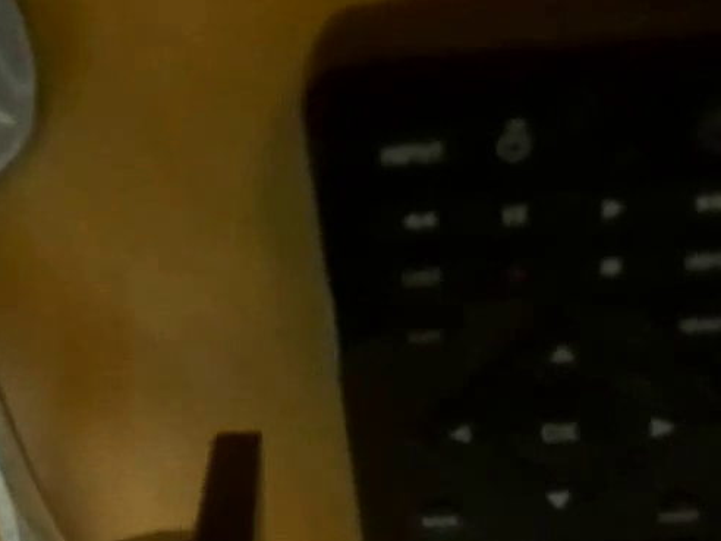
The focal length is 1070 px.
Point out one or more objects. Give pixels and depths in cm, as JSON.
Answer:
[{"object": "short black remote", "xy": [563, 296], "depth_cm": 12.7}]

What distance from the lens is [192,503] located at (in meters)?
0.188

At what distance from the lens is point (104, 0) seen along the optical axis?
0.135 m

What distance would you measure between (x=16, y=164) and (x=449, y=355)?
2.60 inches

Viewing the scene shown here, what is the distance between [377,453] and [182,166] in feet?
0.156

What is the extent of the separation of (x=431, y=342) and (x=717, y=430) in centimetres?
3.8

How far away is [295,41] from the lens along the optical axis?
0.137 metres

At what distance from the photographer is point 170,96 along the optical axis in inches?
5.60

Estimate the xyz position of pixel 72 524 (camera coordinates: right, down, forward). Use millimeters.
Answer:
(-53, 47, 192)

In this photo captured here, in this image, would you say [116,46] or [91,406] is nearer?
[116,46]

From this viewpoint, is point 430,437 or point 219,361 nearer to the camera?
point 430,437

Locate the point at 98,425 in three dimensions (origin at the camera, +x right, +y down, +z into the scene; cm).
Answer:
(-4.4, 2.6, 17.8)

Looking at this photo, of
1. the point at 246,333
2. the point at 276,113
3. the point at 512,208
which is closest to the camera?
the point at 512,208

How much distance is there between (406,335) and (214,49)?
1.73 inches

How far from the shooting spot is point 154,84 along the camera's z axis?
0.141 meters

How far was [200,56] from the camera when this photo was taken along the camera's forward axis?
13.9 centimetres

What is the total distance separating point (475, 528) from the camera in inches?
5.84

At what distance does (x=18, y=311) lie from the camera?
164mm
